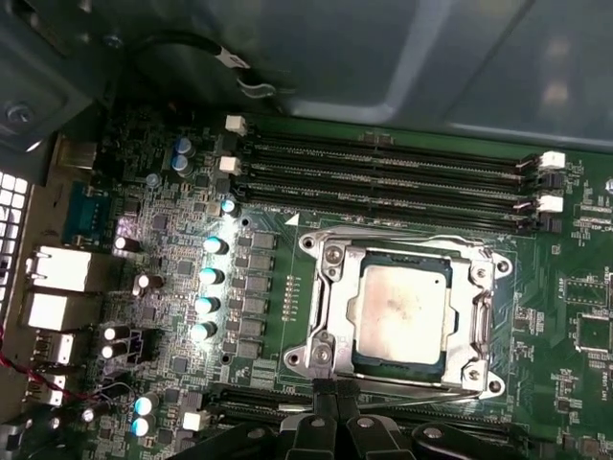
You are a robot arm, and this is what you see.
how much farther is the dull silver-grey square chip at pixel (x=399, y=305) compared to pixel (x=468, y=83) 2.5 centimeters
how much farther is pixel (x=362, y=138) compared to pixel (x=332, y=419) 8.4 centimeters
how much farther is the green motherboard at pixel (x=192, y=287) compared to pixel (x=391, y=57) 4.1 centimeters
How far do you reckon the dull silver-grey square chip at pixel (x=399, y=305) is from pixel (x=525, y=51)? 10.9 centimeters
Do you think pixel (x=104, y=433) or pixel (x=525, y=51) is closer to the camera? pixel (x=525, y=51)
